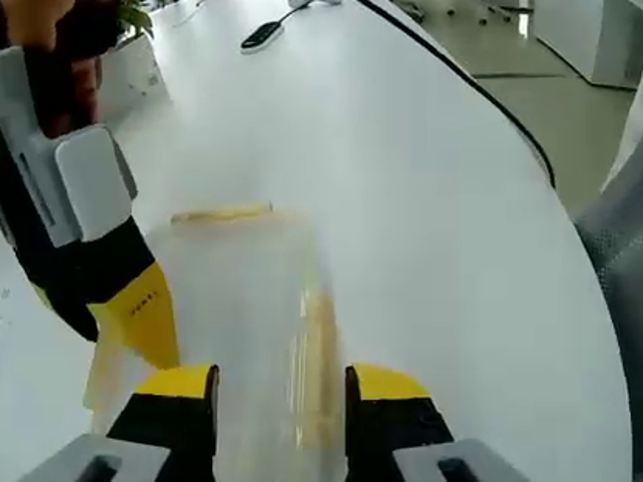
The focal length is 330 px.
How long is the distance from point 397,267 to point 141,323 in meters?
0.17

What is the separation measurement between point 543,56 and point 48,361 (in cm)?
296.1

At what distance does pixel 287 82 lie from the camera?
1.347 feet

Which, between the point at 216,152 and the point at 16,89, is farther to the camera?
the point at 216,152

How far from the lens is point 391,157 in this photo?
0.952 feet

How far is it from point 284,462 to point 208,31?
887 millimetres

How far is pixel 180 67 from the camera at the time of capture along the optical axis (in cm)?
55.8

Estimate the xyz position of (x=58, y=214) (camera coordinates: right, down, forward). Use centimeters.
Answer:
(-7.3, -0.6, 7.0)

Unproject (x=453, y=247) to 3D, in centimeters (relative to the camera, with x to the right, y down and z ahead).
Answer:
(9.7, 0.6, 22.7)

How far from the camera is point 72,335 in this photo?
0.767 ft

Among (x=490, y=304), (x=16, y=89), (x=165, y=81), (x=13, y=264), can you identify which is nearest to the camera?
(x=16, y=89)

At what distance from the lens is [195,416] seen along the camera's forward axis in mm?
70

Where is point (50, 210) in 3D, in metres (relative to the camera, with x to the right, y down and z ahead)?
(-0.076, -0.007, 0.069)

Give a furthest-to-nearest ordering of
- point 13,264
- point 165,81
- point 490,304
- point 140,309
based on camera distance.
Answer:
point 165,81 → point 13,264 → point 490,304 → point 140,309

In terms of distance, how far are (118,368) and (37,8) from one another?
24.4cm

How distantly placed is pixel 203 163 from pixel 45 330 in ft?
0.85

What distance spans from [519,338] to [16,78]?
273 mm

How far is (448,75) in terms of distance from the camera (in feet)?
1.18

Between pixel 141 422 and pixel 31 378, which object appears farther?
pixel 31 378

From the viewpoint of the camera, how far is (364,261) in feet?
0.77

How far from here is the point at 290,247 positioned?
25.4cm

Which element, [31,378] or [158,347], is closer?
[158,347]

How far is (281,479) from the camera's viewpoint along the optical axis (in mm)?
157
